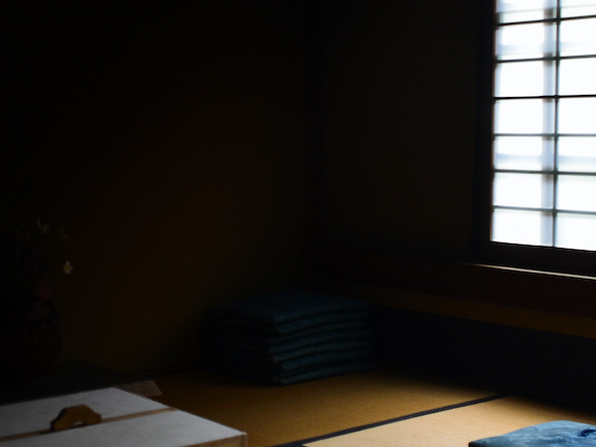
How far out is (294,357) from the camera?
177 inches

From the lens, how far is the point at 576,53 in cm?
431

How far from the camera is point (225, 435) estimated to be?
269 cm

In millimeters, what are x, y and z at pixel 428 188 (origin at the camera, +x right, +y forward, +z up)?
(564, 4831, 155)

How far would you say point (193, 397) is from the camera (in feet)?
13.8

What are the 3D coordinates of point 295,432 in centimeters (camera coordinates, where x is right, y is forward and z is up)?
(-1, 373, -73)

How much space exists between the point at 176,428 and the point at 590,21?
247cm

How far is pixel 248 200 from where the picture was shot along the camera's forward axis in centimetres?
497

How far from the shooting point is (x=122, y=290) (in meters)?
4.48

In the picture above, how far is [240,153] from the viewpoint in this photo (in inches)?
194

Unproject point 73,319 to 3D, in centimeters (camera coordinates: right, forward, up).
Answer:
(-93, 432, -40)

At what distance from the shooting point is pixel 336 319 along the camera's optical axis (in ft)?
15.5

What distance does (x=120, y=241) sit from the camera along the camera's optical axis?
4465 mm
